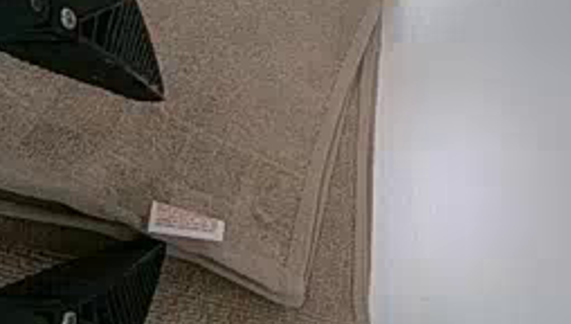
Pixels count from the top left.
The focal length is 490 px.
From the camera, how far is the surface at (180, 286)?
A) 61 mm
B) 112 mm
C) 204 mm
=> C) 204 mm
From the camera, how far is the surface at (1, 194)?
A) 388 mm
B) 197 mm
=> B) 197 mm
From the camera, how far is the surface at (466, 7)?
A) 255 mm
B) 410 mm
=> B) 410 mm
From the camera, how far is the surface at (302, 120)?
A) 149 mm
B) 84 mm
C) 262 mm
=> C) 262 mm
From the camera, how far is the surface at (434, 145)?
A) 314 mm
B) 505 mm
=> A) 314 mm
From the camera, how far is the surface at (180, 122)?
A) 235 mm
B) 116 mm
C) 57 mm
D) 478 mm
=> A) 235 mm
What's the camera's distance to the surface at (5, 322)?
A) 118 mm
B) 204 mm
=> A) 118 mm
